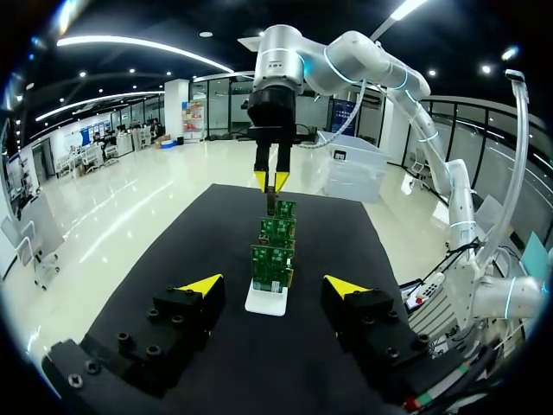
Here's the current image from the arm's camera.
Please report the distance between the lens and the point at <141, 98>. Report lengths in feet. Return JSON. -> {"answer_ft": 14.6}
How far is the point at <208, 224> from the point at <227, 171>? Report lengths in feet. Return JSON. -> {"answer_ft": 9.4}
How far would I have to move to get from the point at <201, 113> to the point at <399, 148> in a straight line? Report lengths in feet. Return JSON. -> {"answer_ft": 20.2}
